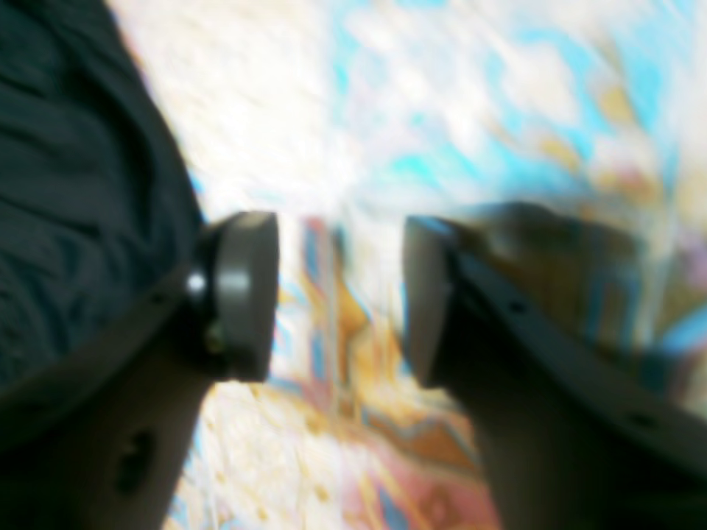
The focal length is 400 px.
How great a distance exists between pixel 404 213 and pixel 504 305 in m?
0.05

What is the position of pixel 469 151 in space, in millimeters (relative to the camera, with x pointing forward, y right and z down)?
(109, 31, -30)

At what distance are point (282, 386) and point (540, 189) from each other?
12.2 cm

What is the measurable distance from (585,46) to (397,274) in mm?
73

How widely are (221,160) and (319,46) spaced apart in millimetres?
62

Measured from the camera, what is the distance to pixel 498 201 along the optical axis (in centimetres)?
10.7

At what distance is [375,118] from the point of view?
0.12 m

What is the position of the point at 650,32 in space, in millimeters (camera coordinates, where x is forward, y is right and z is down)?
(85, 60, -47)

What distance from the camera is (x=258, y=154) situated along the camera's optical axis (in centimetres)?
15.2

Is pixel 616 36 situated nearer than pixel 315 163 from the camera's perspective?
Yes

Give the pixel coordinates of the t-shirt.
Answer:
(46,183)

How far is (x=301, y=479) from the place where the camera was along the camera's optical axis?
17.1 cm

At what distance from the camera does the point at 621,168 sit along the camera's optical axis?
0.09 metres

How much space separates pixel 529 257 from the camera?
10.5cm

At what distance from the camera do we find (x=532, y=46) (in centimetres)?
9.7

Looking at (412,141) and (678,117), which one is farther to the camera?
(412,141)

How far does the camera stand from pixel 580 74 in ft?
0.30

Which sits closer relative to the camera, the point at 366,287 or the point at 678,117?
the point at 678,117
